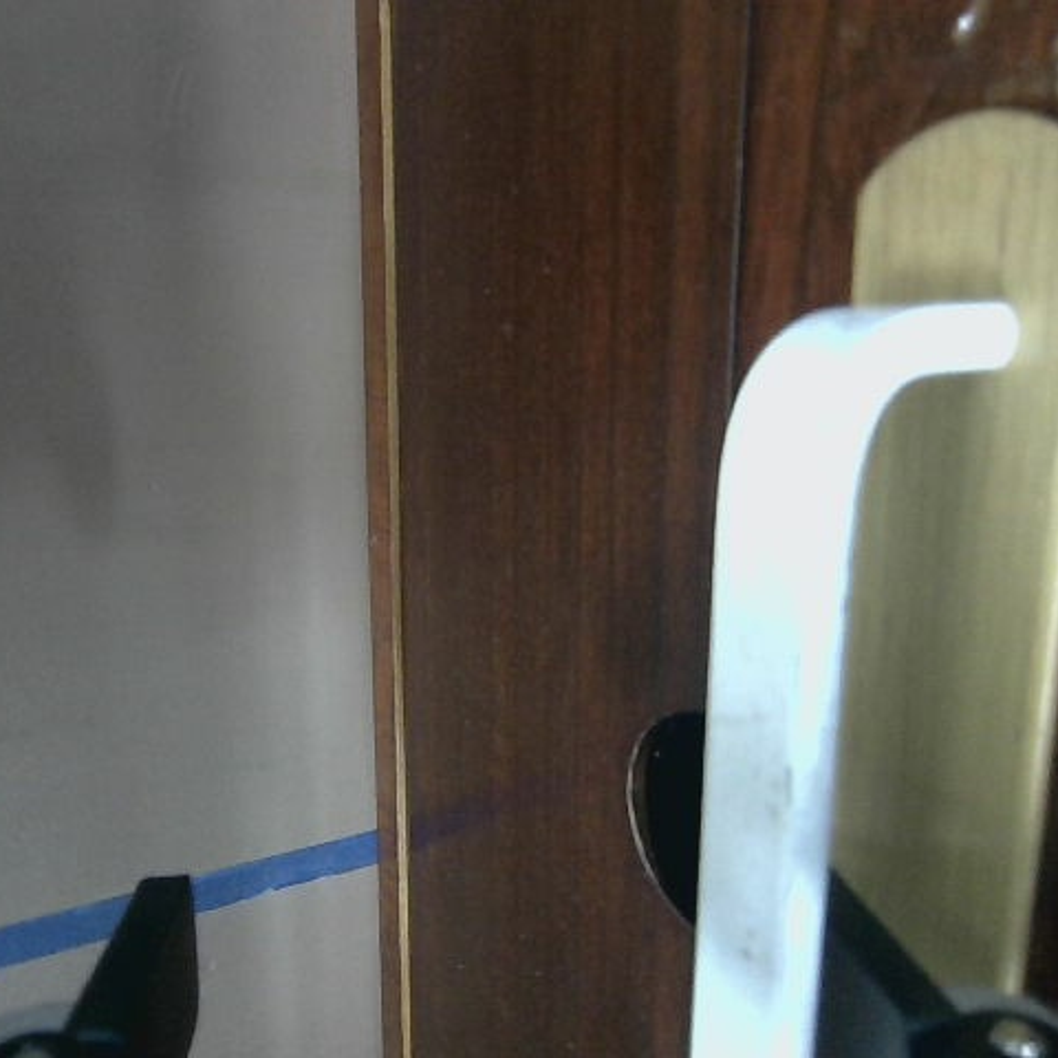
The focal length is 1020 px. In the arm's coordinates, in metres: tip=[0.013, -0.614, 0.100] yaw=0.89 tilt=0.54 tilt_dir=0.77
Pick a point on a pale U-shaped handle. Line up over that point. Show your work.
Pale U-shaped handle: at (807, 408)
Where the gripper would land: (230, 708)
Offset right in the picture ≈ 0.010 m
Offset up in the picture ≈ 0.077 m
Picture right, in the arm's axes = (cos(yaw), sin(yaw)) = (cos(0.89), sin(0.89)) = (0.629, 0.777)
Picture up, in the arm's axes = (-sin(yaw), cos(yaw)) = (-0.777, 0.629)
Move = offset right * picture right + offset up * picture up = 0.010 * (0.629, 0.777) + 0.077 * (-0.777, 0.629) = (-0.054, 0.056) m
New position = tip + move = (0.013, -0.614) + (-0.054, 0.056) = (-0.041, -0.558) m
Distance to move = sqrt((-0.054)^2 + 0.056^2) = 0.078 m
Lined up before moving (within 0.02 m)? 0.078 >= 0.02, so no
